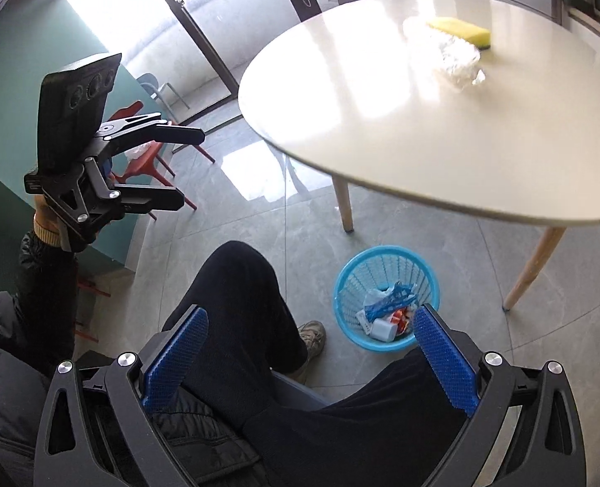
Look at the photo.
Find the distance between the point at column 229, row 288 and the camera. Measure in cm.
Seen from the camera, the point at column 229, row 288 lies at a depth of 40.3 centimeters.
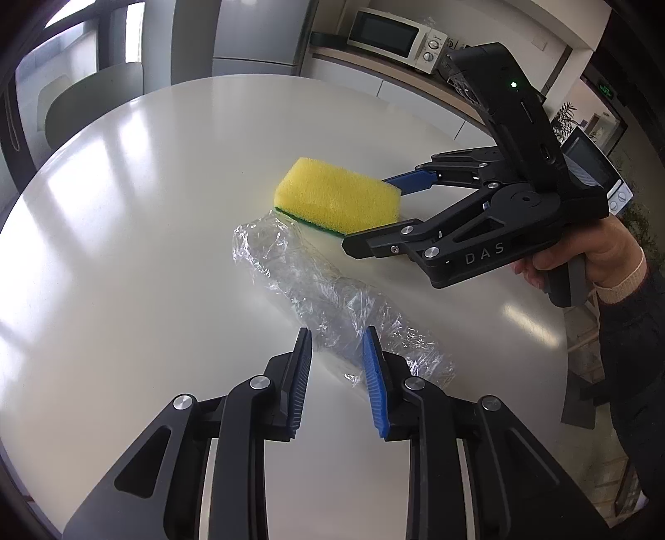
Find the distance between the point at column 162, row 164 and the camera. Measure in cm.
Seen from the camera, the point at column 162, row 164 lies at a depth of 20.6 centimeters.
